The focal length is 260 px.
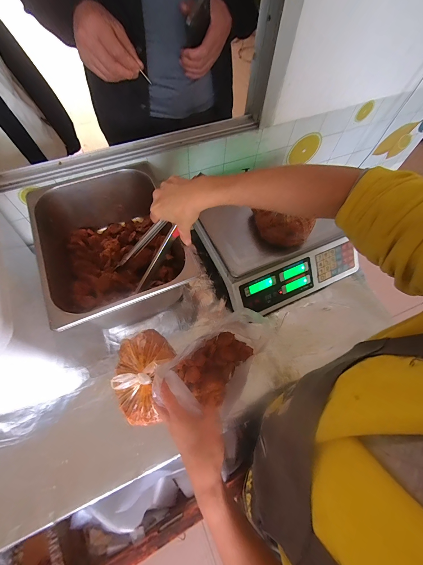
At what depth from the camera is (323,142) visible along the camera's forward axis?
85.8 centimetres

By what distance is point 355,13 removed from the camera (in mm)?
684

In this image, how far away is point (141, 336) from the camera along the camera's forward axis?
52.4 cm

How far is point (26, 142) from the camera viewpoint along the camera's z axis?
74.4 cm

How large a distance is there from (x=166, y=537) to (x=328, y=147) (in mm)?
1128

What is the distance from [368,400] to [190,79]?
0.795 meters

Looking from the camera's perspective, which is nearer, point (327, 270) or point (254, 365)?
point (254, 365)

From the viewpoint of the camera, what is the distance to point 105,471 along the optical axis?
46.9 cm

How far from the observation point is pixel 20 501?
44.8cm

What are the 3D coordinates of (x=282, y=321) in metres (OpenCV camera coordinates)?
(0.165, 0.090, 0.607)

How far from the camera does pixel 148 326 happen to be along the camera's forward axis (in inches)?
23.05

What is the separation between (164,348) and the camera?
52.0 cm

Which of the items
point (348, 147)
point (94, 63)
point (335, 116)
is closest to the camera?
point (94, 63)

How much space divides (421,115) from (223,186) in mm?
1266

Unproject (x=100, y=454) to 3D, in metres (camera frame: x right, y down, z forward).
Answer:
(-0.206, 0.318, 0.481)

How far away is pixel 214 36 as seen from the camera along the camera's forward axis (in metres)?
0.590

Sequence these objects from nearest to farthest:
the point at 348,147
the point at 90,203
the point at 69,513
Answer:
1. the point at 69,513
2. the point at 90,203
3. the point at 348,147

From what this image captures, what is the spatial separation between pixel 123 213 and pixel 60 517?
0.632 meters

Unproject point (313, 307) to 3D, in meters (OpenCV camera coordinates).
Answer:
(0.249, 0.062, 0.633)

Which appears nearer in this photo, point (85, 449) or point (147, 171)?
point (85, 449)

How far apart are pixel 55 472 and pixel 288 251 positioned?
609 mm

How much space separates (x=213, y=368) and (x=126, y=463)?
232mm

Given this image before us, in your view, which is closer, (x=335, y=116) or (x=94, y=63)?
(x=94, y=63)
